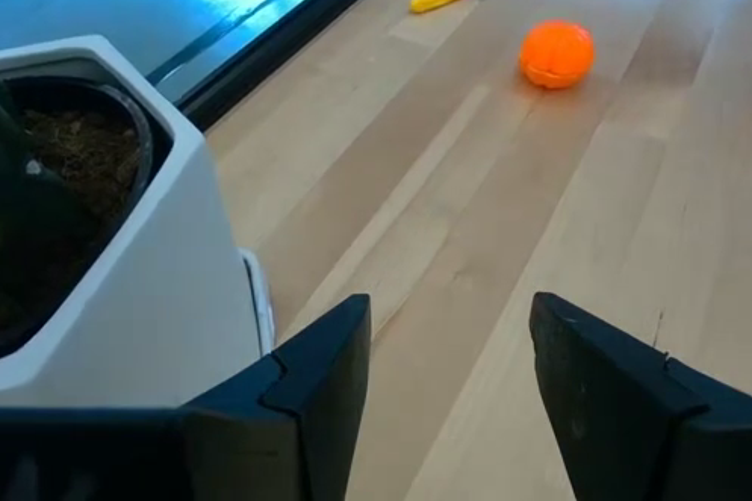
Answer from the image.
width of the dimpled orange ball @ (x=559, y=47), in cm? It measures about 5.2 cm.
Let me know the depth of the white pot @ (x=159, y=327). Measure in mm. Close to 145 mm.
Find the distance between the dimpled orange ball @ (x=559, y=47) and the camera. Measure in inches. 13.6 in or so.
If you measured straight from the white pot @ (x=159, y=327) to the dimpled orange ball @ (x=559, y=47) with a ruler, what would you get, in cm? Around 31.6 cm, point to point.
